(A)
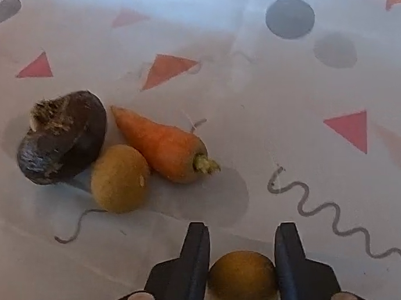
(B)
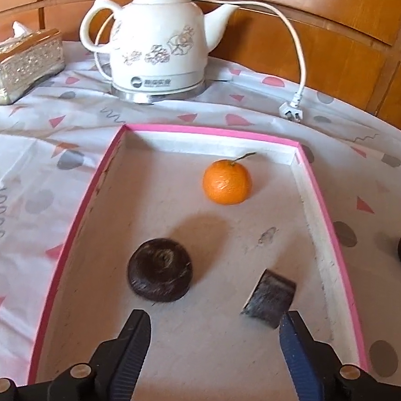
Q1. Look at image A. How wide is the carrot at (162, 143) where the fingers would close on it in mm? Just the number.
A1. 20

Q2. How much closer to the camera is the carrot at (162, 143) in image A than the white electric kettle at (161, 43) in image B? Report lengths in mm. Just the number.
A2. 155

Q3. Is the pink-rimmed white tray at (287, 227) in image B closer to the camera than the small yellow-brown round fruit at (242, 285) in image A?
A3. no

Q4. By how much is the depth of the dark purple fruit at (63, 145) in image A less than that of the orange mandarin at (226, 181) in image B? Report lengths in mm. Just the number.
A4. 100

